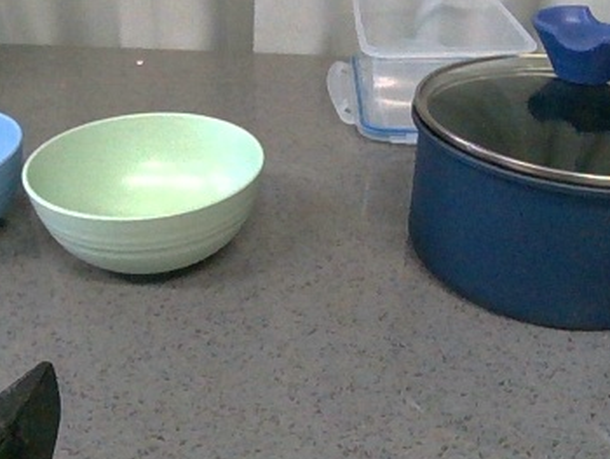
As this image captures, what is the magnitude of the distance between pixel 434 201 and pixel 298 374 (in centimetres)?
11.8

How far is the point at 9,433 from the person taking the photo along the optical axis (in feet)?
0.267

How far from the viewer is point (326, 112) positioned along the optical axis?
59.9 centimetres

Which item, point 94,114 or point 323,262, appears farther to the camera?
point 94,114

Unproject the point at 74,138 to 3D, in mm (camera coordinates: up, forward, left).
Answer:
(55, 416, 141)

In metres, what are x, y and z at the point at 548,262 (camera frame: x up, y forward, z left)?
(-0.016, 0.332, -0.114)

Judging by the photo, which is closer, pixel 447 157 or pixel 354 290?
pixel 447 157

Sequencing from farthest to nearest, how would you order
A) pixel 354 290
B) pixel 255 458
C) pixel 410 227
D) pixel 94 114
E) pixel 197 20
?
pixel 197 20 > pixel 94 114 > pixel 410 227 > pixel 354 290 > pixel 255 458

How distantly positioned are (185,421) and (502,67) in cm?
27.5

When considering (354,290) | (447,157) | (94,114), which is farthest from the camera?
(94,114)

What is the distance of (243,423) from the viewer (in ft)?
0.966

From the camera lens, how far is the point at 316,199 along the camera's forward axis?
46.5cm

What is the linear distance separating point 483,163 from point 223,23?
503 millimetres

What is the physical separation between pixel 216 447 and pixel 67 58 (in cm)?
56.2

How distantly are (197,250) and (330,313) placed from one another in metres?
0.076

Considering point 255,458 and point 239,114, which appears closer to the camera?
point 255,458

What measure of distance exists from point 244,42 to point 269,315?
47.4cm

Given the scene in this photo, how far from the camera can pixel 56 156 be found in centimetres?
40.3

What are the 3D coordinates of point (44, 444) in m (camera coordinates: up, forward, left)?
(-0.029, 0.093, 0.036)

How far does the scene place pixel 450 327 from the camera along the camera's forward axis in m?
0.354

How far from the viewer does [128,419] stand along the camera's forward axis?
0.963 ft

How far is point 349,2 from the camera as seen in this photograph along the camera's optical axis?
0.725m

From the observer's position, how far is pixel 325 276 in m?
0.389
